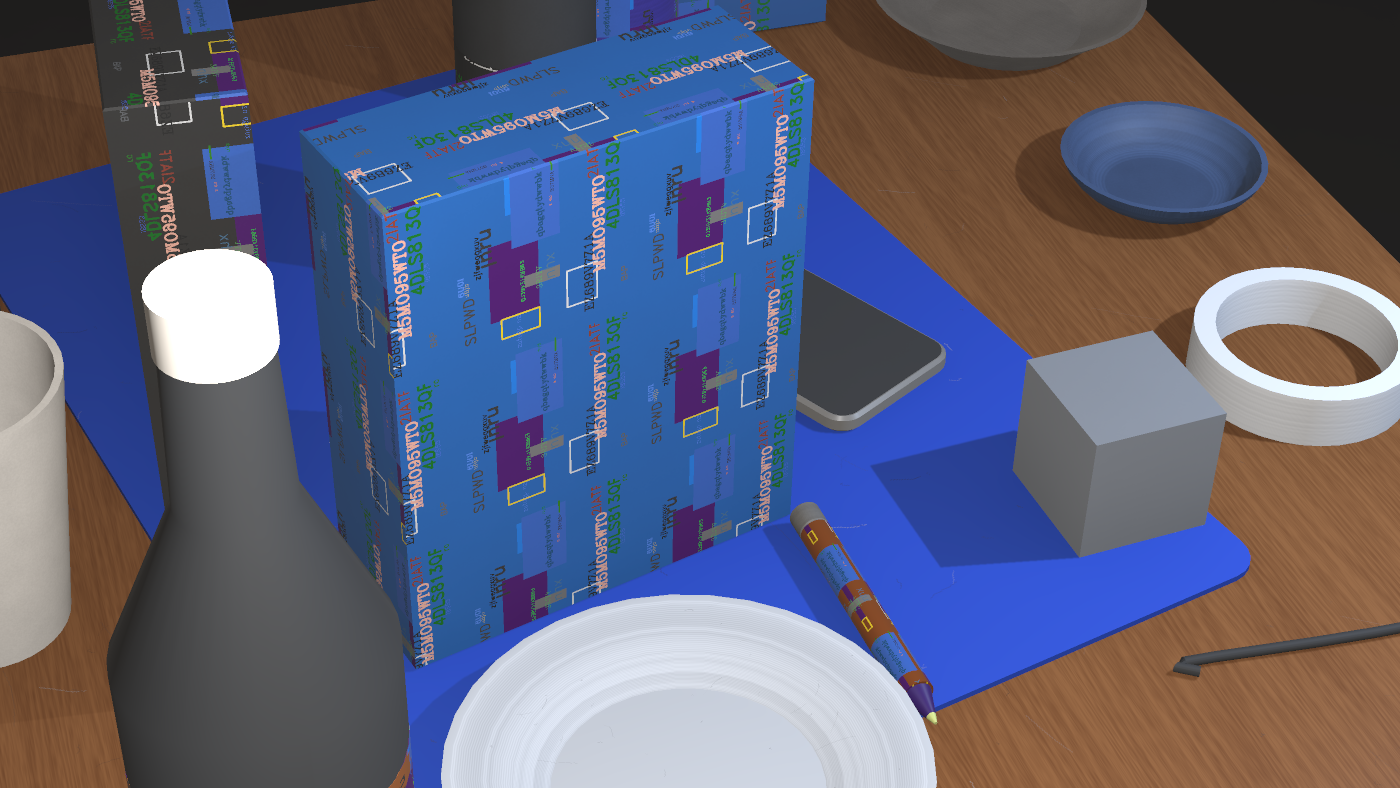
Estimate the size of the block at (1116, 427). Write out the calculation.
Actual size ≈ 7.9 cm
Endpoints: (1097, 344), (1143, 540)
Apparent size = √((1143 − 1097)² + (540 − 344)²) = 201 px
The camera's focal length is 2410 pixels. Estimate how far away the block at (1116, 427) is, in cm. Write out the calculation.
Depth = focal length × actual size / apparent size = 2410 × 7.9 / 201 = 94.7 cm
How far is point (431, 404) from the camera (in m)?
0.812
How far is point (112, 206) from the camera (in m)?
1.113
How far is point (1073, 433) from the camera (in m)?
0.917
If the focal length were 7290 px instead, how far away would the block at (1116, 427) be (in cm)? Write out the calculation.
Depth = focal length × actual size / apparent size = 7290 × 7.9 / 201 = 286.5 cm
